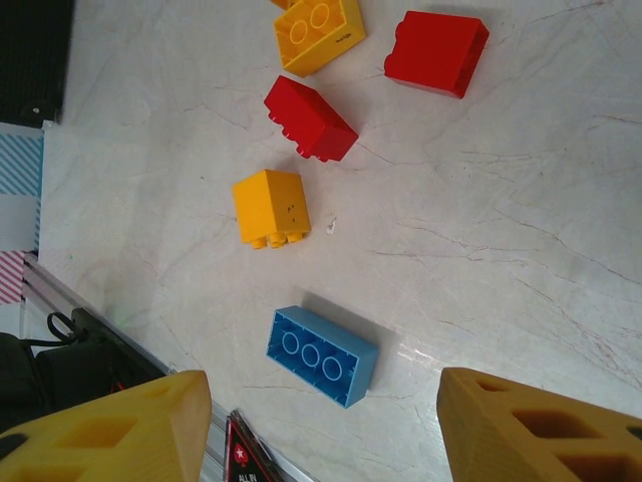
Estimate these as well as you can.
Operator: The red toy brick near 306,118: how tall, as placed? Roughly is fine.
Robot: In this pose, the height of the red toy brick near 306,118 is 0.03 metres.
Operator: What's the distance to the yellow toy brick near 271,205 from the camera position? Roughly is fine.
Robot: In this image, the depth of the yellow toy brick near 271,205 is roughly 0.23 metres.
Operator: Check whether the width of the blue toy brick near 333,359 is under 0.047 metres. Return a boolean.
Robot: true
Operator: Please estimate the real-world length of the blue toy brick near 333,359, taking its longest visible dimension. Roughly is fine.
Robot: The true length of the blue toy brick near 333,359, not its pixel size, is 0.07 metres.
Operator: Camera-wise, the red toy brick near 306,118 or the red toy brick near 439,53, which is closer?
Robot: In the depth comparison of the red toy brick near 306,118 and the red toy brick near 439,53, the closer one is the red toy brick near 439,53.
